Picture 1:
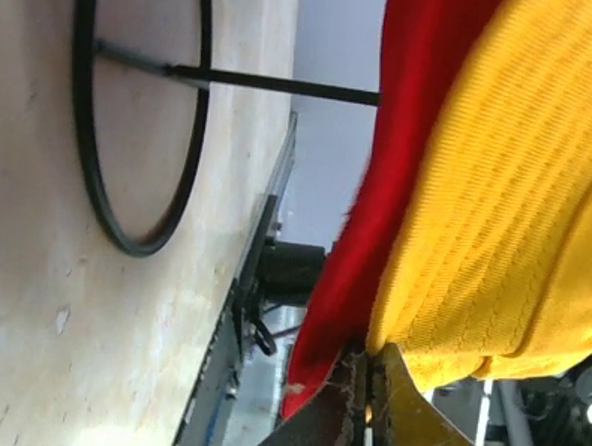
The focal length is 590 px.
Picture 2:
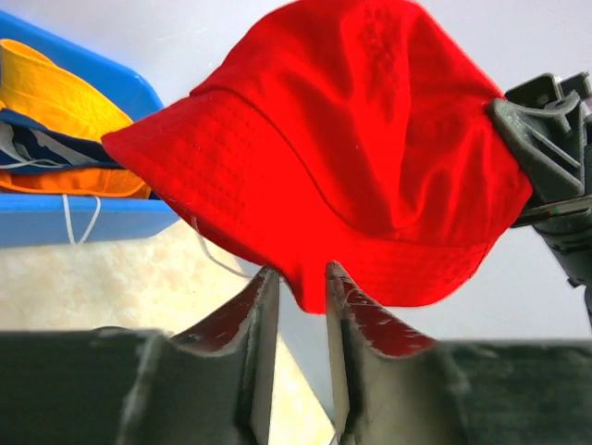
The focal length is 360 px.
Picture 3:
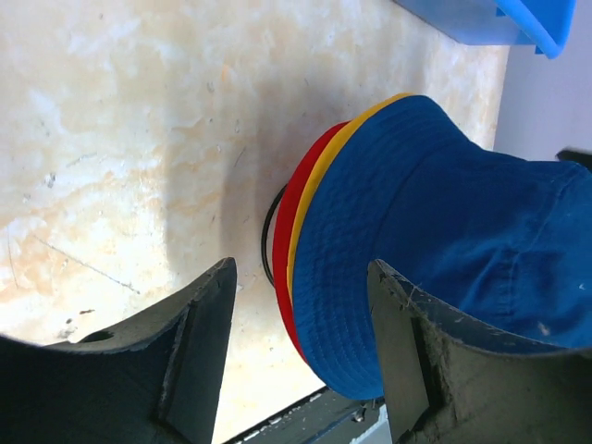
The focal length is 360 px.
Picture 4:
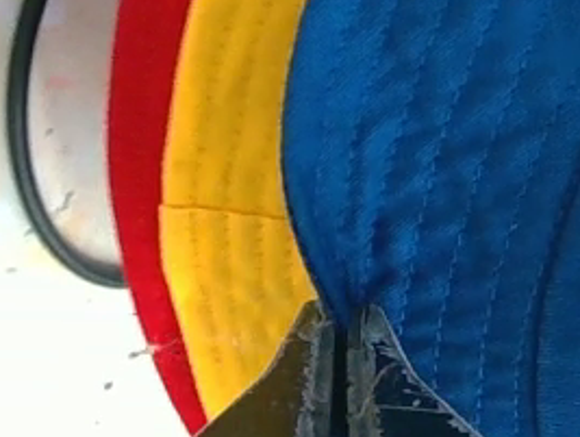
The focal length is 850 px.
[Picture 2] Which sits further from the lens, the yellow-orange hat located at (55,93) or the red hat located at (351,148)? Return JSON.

{"estimate": "yellow-orange hat"}

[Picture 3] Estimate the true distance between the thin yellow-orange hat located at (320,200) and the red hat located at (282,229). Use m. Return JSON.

{"estimate_m": 0.03}

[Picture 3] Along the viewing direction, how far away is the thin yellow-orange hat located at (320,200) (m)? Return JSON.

{"estimate_m": 0.24}

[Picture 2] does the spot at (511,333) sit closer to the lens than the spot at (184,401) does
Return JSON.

{"estimate": false}

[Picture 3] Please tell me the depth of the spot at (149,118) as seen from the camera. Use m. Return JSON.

{"estimate_m": 0.25}

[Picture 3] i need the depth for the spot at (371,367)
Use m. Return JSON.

{"estimate_m": 0.25}

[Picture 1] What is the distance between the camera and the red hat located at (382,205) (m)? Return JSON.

{"estimate_m": 0.13}

